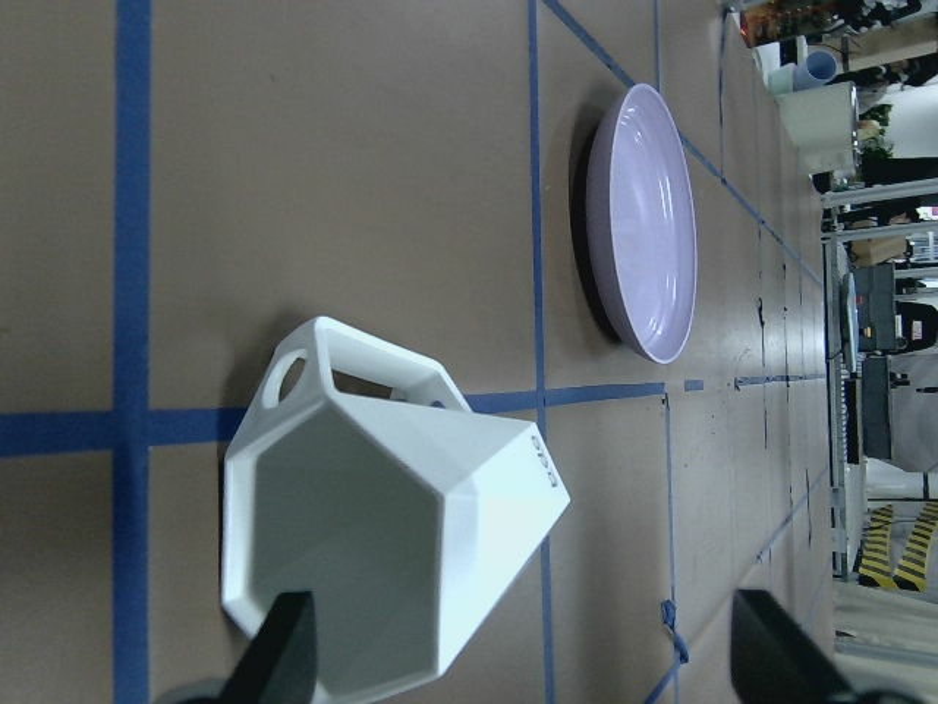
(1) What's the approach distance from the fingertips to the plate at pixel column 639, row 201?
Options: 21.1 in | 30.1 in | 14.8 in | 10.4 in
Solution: 14.8 in
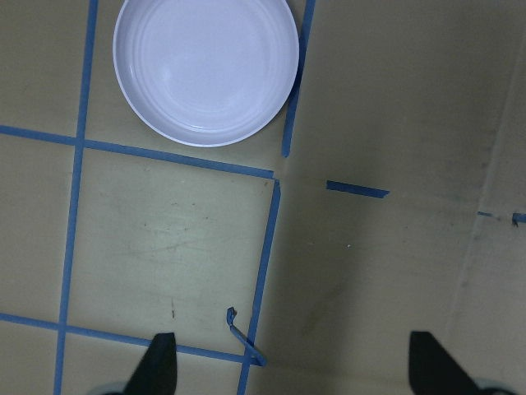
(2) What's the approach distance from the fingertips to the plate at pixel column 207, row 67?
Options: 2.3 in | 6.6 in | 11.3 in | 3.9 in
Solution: 11.3 in
